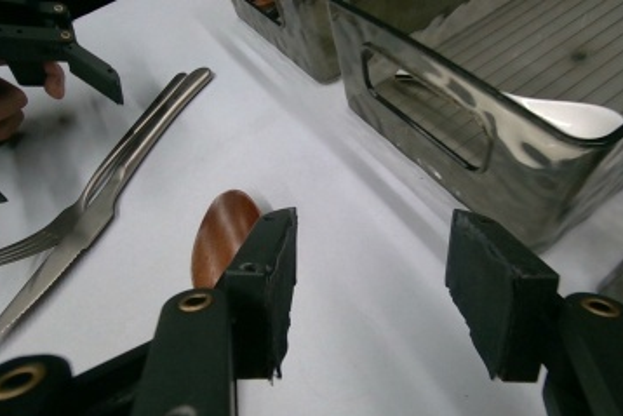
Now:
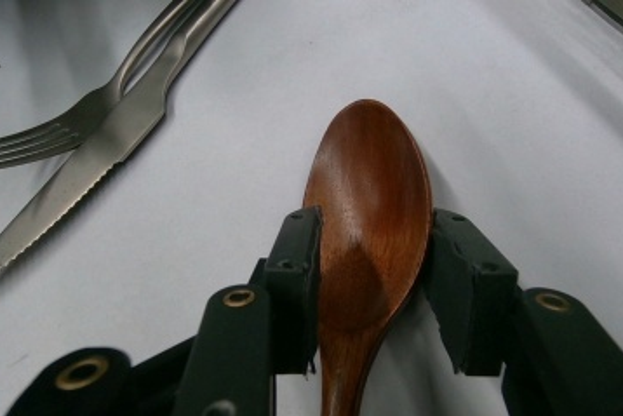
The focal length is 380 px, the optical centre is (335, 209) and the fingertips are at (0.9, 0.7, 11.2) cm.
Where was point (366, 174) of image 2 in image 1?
[234, 243]
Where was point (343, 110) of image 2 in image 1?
[216, 198]
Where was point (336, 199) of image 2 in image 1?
[209, 264]
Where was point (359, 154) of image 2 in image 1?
[228, 227]
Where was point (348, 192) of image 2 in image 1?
[217, 258]
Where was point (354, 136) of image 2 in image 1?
[225, 215]
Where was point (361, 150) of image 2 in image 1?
[229, 225]
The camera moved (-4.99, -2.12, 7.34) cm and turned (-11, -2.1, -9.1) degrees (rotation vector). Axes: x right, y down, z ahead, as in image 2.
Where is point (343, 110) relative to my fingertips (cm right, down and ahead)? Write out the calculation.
Match in image 1: (216, 198)
Lens distortion: small
Without the rotation = (216, 198) rotated by (11, 2.1, 9.1) degrees = (237, 106)
Parallax in x = 237 − 343 = -106 px
Pixels from centre = 237 − 335 = -98 px
Depth = (focal length × move right − pixels from centre × move ahead) / parallax = (380 × (-4.99) − (-98) × 7.34) / (-106) = (-1896.2 − (-719.32)) / (-106) = -1176.88 / (-106) = 11.1 cm
Right of the camera = (x − centre x) × depth / focal length = (343 − 335) × 11.1 / 380 = 0.2 cm
Down from the camera = (y − centre y) × depth / focal length = (110 − 209) × 11.1 / 380 = -2.9 cm
From the fingertips = (right, down, depth) − fingertips = (0.2, -2.9, 11.1) − (0.9, 0.7, 11.2) = (-0.7, -3.6, -0.1) cm
Would the fingertips close on that exact spot? no
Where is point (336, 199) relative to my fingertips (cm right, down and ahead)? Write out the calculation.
Match in image 1: (209, 264)
Lens distortion: small
Without the rotation = (209, 264) rotated by (11, 2.1, 9.1) degrees = (224, 172)
Parallax in x = 224 − 336 = -112 px
Pixels from centre = 224 − 335 = -111 px
Depth = (focal length × move right − pixels from centre × move ahead) / parallax = (380 × (-4.99) − (-111) × 7.34) / (-112) = (-1896.2 − (-814.74)) / (-112) = -1081.46 / (-112) = 9.7 cm
Right of the camera = (x − centre x) × depth / focal length = (336 − 335) × 9.7 / 380 = 0.0 cm
Down from the camera = (y − centre y) × depth / focal length = (199 − 209) × 9.7 / 380 = -0.3 cm
From the fingertips = (right, down, depth) − fingertips = (0.0, -0.3, 9.7) − (0.9, 0.7, 11.2) = (-0.9, -1.0, -1.5) cm
Would the fingertips close on that exact spot? maybe
